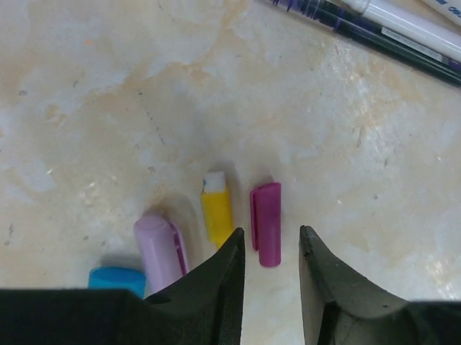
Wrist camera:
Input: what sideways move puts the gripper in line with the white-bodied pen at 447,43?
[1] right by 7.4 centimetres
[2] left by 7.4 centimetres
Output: [1]
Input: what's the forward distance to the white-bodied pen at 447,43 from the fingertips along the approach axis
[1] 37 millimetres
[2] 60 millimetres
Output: [2]
